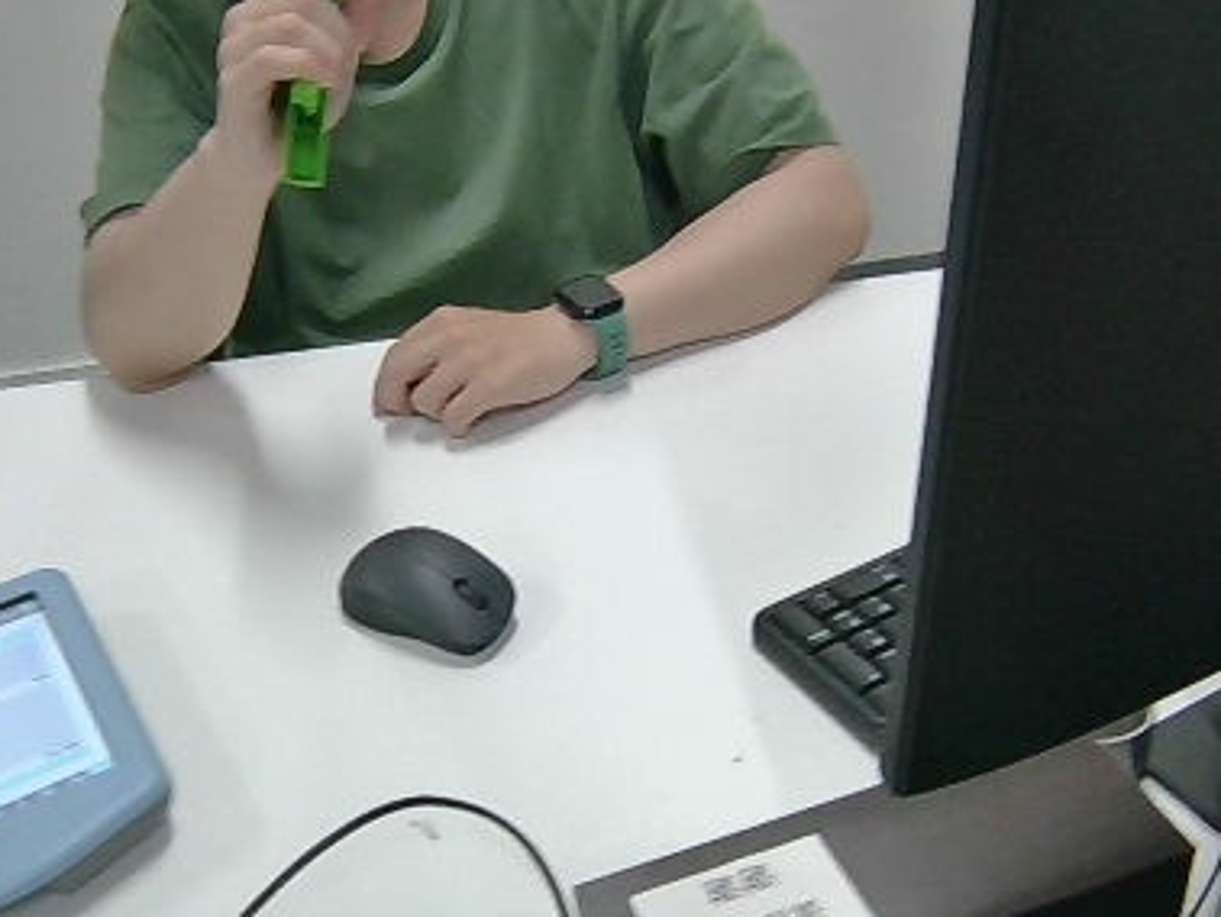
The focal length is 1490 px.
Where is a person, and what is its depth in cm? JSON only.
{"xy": [476, 101], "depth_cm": 107.2}
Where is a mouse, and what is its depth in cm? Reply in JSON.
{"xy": [427, 589], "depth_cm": 79.8}
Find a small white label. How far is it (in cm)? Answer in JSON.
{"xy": [747, 912], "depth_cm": 55.9}
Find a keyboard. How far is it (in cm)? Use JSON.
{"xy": [847, 640], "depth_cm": 74.8}
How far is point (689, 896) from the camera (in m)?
0.567
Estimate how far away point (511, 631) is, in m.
0.809
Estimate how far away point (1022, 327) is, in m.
0.390
